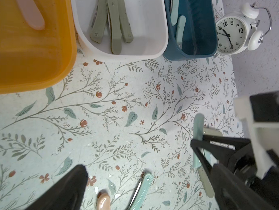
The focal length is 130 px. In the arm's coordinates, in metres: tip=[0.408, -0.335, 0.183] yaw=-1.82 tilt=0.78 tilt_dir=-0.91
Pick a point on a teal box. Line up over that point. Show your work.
Teal box: at (209, 16)
Going straight down, the gripper lands at: (100, 135)
Error right in the picture ≈ 0.271 m
Error up in the picture ≈ 0.291 m
Picture right, in the arm's axes = (cos(yaw), sin(yaw)) = (cos(-1.82), sin(-1.82)) = (-0.247, -0.969)
Picture up, in the arm's axes = (-sin(yaw), cos(yaw)) = (0.969, -0.247)
Move = error right × picture right + error up × picture up = 0.271 × (-0.247, -0.969) + 0.291 × (0.969, -0.247) = (0.215, -0.334) m
Goal = tip + move = (0.408, -0.335) + (0.215, -0.334) = (0.623, -0.669) m
Distance to move = √(0.215² + (-0.334)²) = 0.397 m
Lined up before the move (within 0.02 m)? 0.397 ≥ 0.02, so no
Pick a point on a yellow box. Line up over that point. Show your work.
Yellow box: at (31, 69)
Going straight down, the gripper lands at: (100, 135)
Error right in the picture ≈ -0.104 m
Error up in the picture ≈ 0.098 m
Picture right, in the arm's axes = (cos(yaw), sin(yaw)) = (cos(-1.82), sin(-1.82)) = (-0.247, -0.969)
Picture up, in the arm's axes = (-sin(yaw), cos(yaw)) = (0.969, -0.247)
Move = error right × picture right + error up × picture up = -0.104 × (-0.247, -0.969) + 0.098 × (0.969, -0.247) = (0.121, 0.077) m
Goal = tip + move = (0.408, -0.335) + (0.121, 0.077) = (0.529, -0.258) m
Distance to move = √(0.121² + 0.077²) = 0.143 m
Lined up before the move (within 0.02 m)? 0.143 ≥ 0.02, so no
